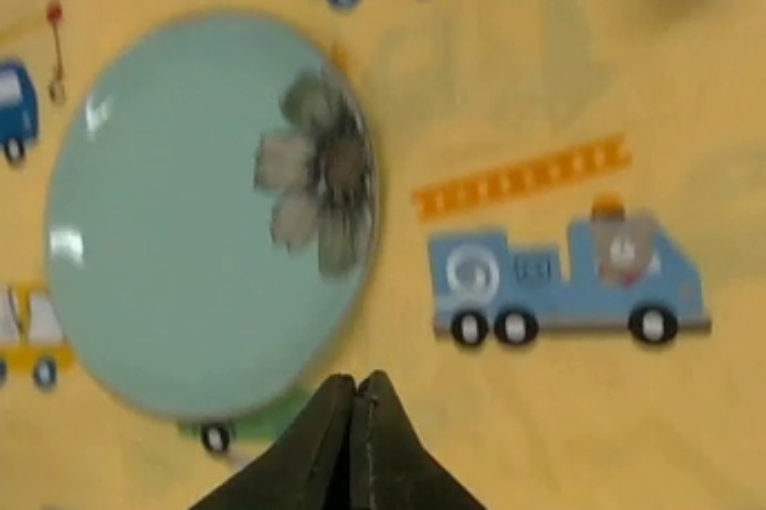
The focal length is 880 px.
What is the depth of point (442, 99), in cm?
39.1
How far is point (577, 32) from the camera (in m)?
0.367
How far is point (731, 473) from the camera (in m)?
0.325
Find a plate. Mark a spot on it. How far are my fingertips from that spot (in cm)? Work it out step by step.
Where the fingertips would meet: at (356, 392), depth ≈ 14.9 cm
Plate: at (212, 199), depth ≈ 43.8 cm
Forward = object depth - fingertip depth = 43.8 - 14.9 = 28.9 cm
Right of the fingertips ≈ -8.1 cm
Down from the fingertips ≈ -5.8 cm
Distance = √(forward² + right² + down²) = √(28.9² + (-8.1)² + (-5.8)²) = 30.6 cm
